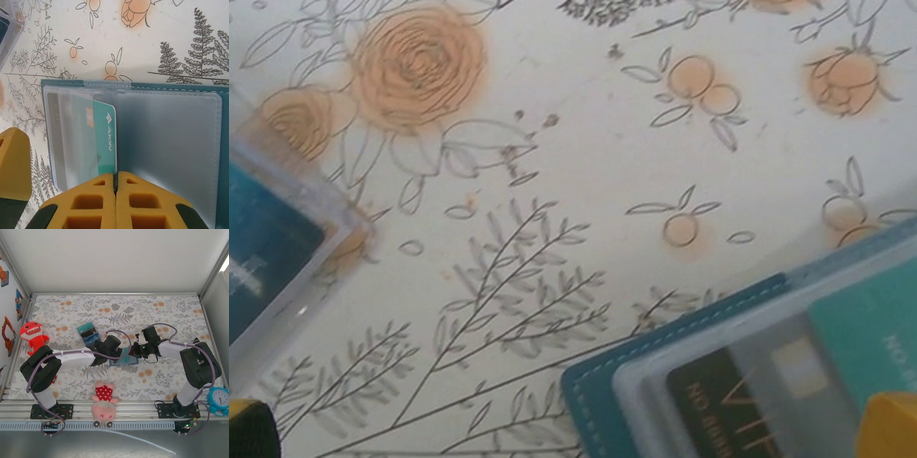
<question>can u tell if the dark card at (731, 425) is left or right of gripper</question>
<answer>Right</answer>
<question>Sideways move to line up with the open holder at (593, 409), please. [centimetres]</question>
<answer>Right by 0.7 cm</answer>
<question>Is the dark card at (731, 425) beyond where the jaws end up after a 1.1 cm advance along their pointing direction? (yes/no)</question>
<answer>Yes</answer>
